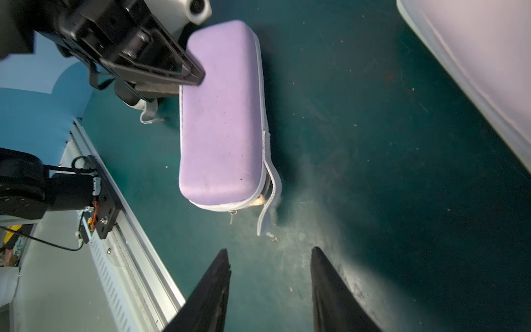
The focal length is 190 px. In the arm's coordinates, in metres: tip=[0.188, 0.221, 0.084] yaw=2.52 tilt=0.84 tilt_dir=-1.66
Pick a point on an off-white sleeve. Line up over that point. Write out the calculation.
Off-white sleeve: at (473, 57)
Going straight down, the gripper lands at: (310, 240)
Gap right in the picture ≈ 0.108 m
Gap up in the picture ≈ 0.100 m
Picture right, in the arm's axes = (cos(yaw), sin(yaw)) = (cos(2.52), sin(2.52)) = (-0.813, 0.582)
Picture up, in the arm's axes = (-sin(yaw), cos(yaw)) = (-0.582, -0.813)
Move = gap right * picture right + gap up * picture up = 0.108 * (-0.813, 0.582) + 0.100 * (-0.582, -0.813) = (-0.146, -0.018) m
Target = tip + move = (0.188, 0.221) + (-0.146, -0.018) = (0.042, 0.203) m
Distance to move = sqrt((-0.146)^2 + (-0.018)^2) = 0.147 m
Lined up before moving (within 0.02 m)? 0.147 >= 0.02, so no
